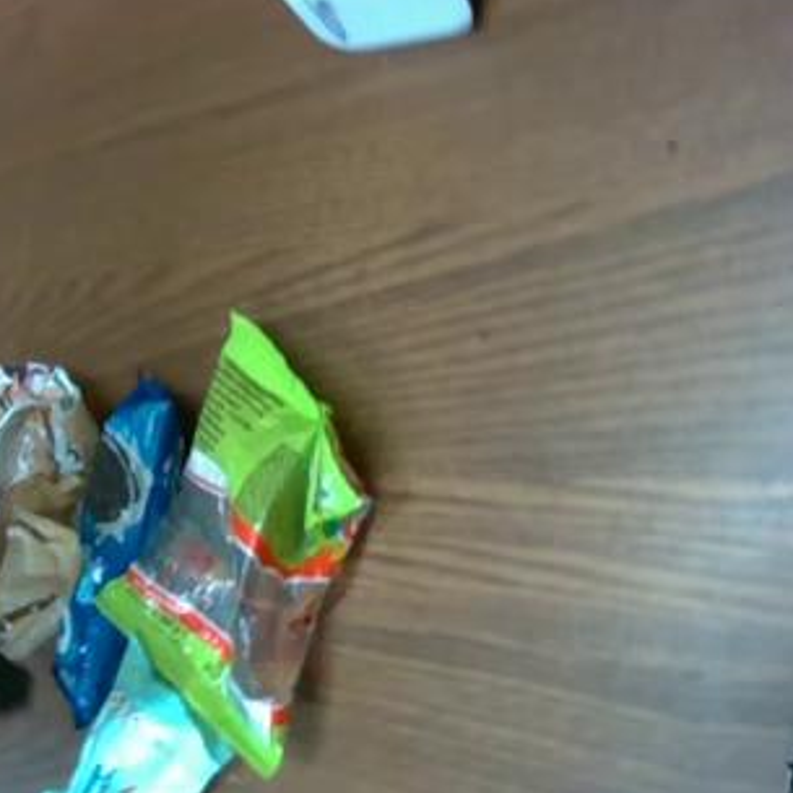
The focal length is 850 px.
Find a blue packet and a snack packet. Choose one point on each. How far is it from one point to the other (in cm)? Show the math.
Blue packet: at (136, 466), depth ~ 45.2 cm
Snack packet: at (154, 757), depth ~ 43.1 cm
Difference across the image ~ 14.9 cm
Depth difference = 45.2 - 43.1 = 2.1 cm
Total distance = sqrt(difference across the image**2 + depth difference**2) = sqrt(14.9**2 + 2.1**2) = 15.0 cm
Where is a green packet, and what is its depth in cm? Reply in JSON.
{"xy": [217, 599], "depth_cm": 41.8}
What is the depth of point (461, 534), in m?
0.381
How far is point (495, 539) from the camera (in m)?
0.372
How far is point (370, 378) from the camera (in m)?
0.415
